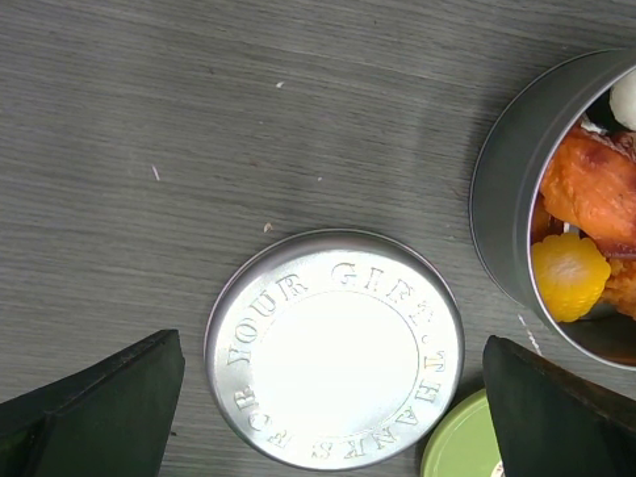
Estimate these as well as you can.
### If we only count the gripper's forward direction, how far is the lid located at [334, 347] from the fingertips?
2.2 in

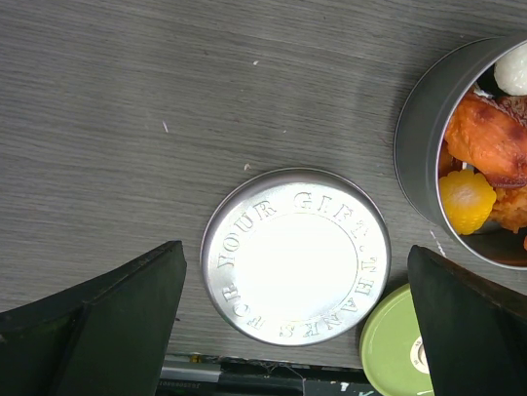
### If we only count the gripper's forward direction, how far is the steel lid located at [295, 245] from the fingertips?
2.4 in

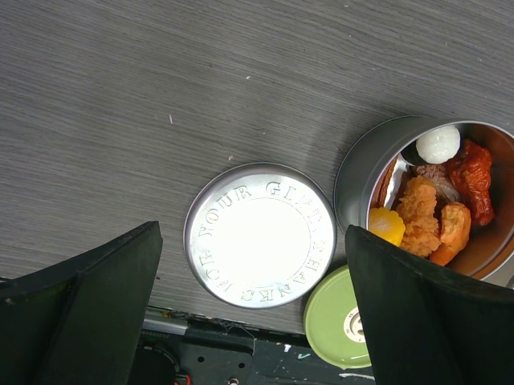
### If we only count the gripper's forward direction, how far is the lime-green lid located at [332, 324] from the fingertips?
0.5 in

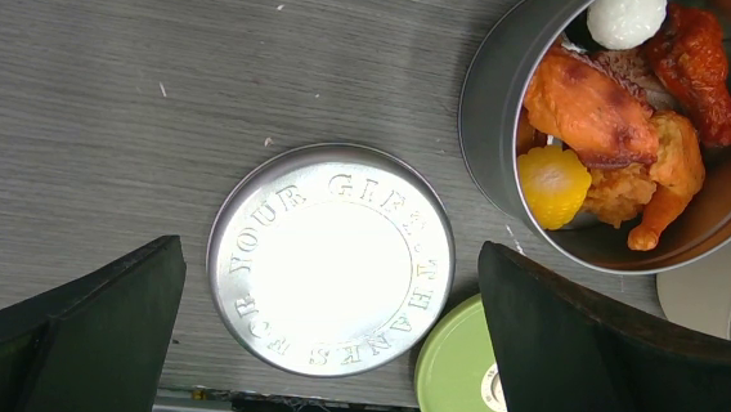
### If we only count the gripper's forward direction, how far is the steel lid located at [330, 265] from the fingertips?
2.2 in

